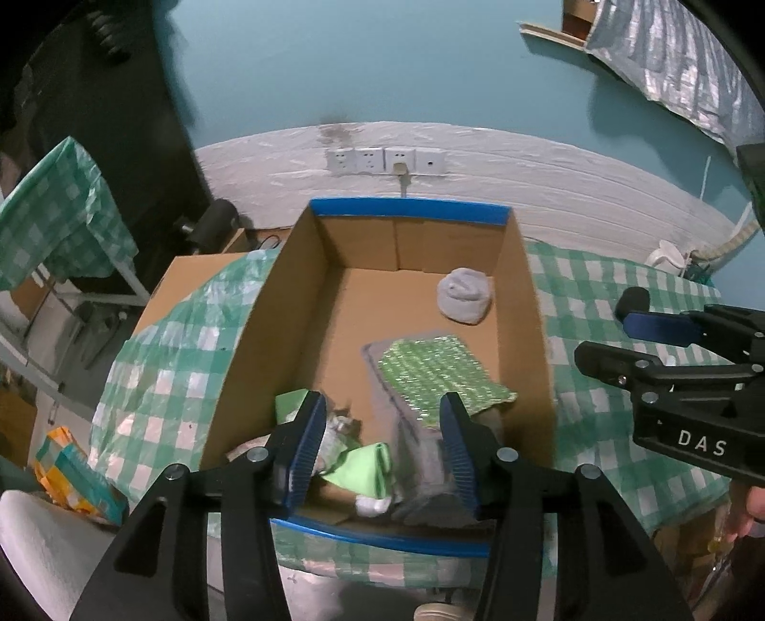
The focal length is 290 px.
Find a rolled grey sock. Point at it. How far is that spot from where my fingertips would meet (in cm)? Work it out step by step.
Where the fingertips would meet: pixel (379, 398), depth ≈ 13.1 cm
Rolled grey sock: pixel (464, 296), depth ≈ 29.9 cm
Forward = object depth − fingertip depth = 29.9 − 13.1 = 16.8 cm
Right of the fingertips ≈ 8.8 cm
Down from the fingertips ≈ -6.1 cm
Total distance = √(forward² + right² + down²) = √(16.8² + 8.8² + (-6.1)²) = 19.9 cm
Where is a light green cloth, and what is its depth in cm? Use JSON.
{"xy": [363, 470], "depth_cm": 19.8}
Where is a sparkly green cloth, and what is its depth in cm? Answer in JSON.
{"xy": [430, 377], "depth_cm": 22.4}
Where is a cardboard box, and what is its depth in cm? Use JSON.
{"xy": [286, 305], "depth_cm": 28.4}
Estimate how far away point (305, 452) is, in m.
0.085
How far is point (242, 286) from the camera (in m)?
0.390
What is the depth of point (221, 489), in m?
0.063
